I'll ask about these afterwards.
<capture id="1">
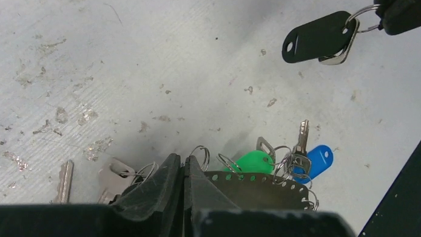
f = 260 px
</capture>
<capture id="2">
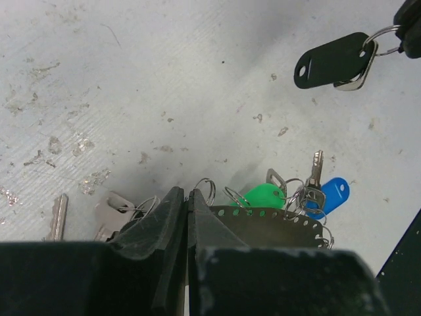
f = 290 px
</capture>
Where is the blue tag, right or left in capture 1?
right
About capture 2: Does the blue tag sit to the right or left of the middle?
right
